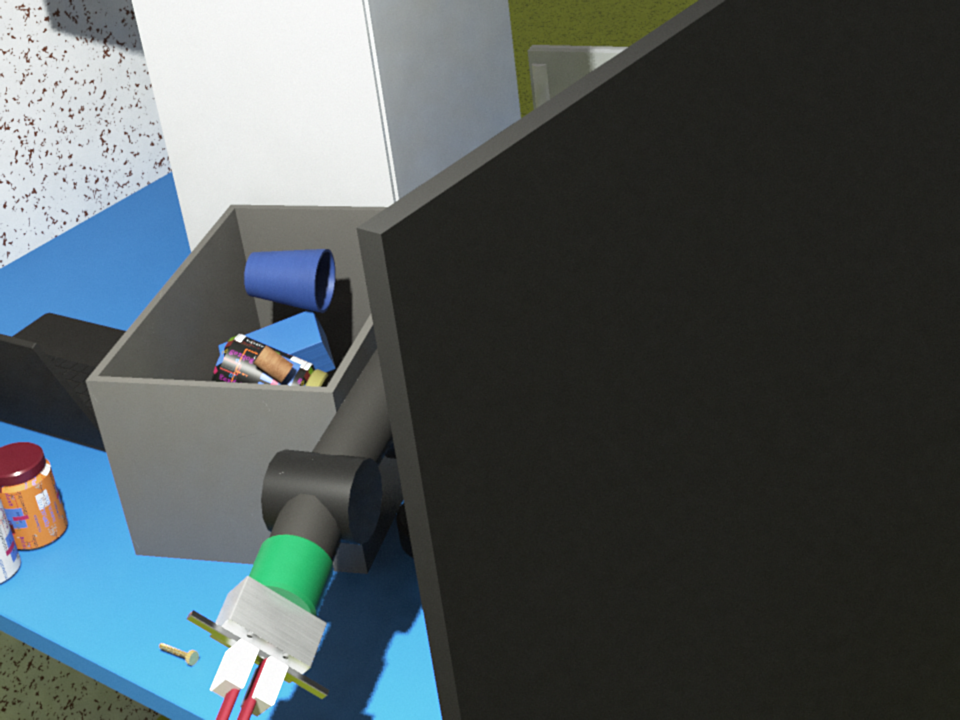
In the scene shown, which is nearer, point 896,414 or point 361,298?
point 896,414

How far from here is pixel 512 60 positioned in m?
2.18

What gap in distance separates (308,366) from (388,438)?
27.2 centimetres

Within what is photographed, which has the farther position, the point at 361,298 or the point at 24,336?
the point at 24,336

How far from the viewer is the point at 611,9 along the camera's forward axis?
5.55m

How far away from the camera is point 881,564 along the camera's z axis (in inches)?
74.39

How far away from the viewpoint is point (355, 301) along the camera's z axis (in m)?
1.93

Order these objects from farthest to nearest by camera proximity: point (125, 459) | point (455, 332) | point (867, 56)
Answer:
1. point (125, 459)
2. point (867, 56)
3. point (455, 332)

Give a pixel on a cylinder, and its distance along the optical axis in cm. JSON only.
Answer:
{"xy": [273, 364], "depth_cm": 167.2}

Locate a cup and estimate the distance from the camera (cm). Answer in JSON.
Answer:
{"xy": [292, 277], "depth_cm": 177.0}

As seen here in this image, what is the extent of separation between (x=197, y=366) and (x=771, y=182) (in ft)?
2.35

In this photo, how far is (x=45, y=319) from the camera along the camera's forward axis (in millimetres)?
2165

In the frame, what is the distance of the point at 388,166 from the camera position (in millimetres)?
1847

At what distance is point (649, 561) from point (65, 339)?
1003 millimetres

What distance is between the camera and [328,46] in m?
1.79

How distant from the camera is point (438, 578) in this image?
114.8 cm

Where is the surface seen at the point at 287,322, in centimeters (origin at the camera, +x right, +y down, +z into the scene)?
(-21.3, -4.1, 180.4)

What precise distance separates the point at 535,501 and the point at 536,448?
0.145 feet

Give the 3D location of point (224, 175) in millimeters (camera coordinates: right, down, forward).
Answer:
(-303, -219, 1934)
